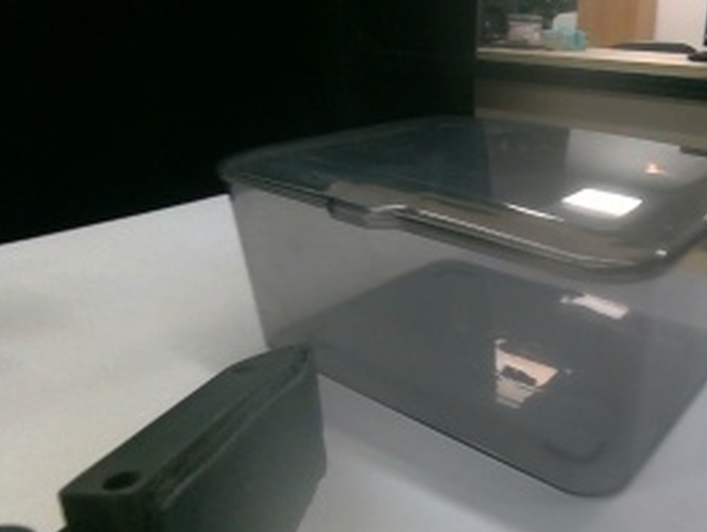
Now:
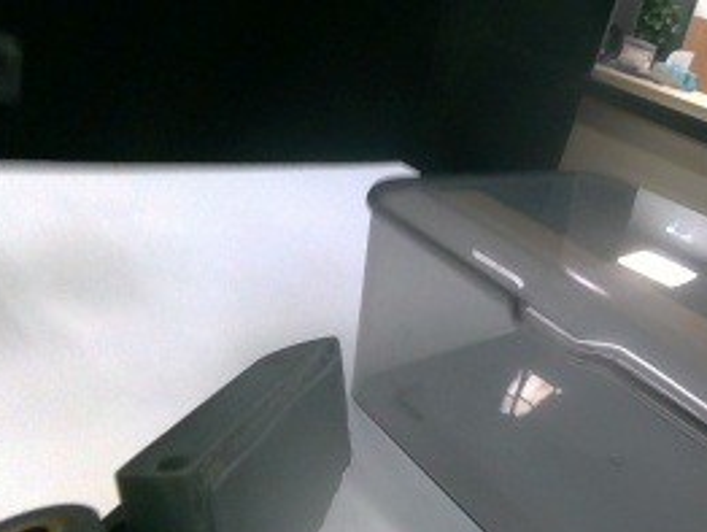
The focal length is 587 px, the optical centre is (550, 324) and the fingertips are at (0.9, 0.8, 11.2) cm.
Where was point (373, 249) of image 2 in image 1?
[236, 213]
